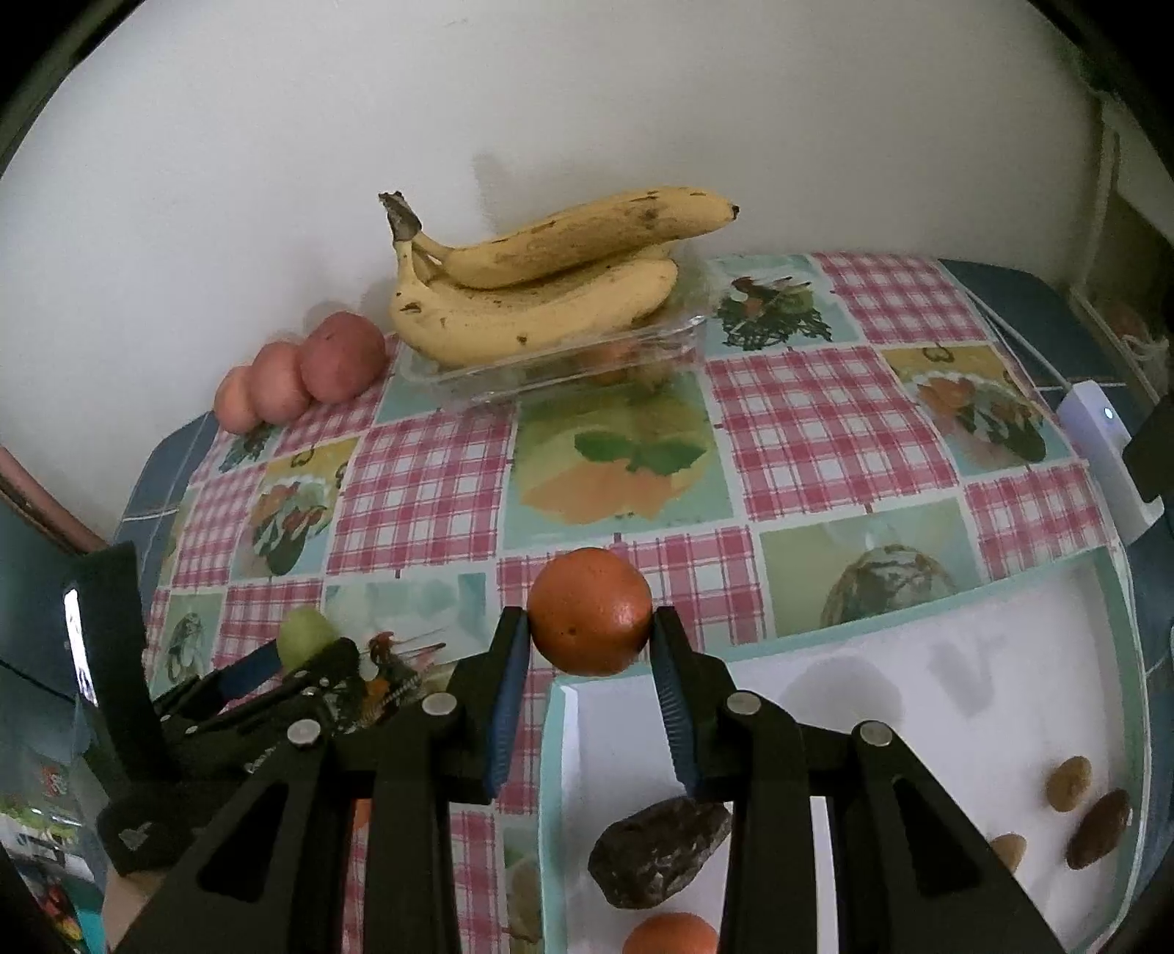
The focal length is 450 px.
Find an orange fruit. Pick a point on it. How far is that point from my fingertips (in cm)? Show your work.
Where the fingertips would meet: pixel (588, 627), depth ≈ 12.9 cm
Orange fruit: pixel (588, 607), depth ≈ 10.4 cm
Forward = object depth - fingertip depth = 10.4 - 12.9 = -2.5 cm
Right of the fingertips ≈ 0.0 cm
Down from the fingertips ≈ -1.2 cm
Total distance = √(forward² + right² + down²) = √((-2.5)² + 0.0² + (-1.2)²) = 2.8 cm
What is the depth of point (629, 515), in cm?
21.9
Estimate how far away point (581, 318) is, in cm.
22.4
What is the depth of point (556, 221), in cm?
22.3
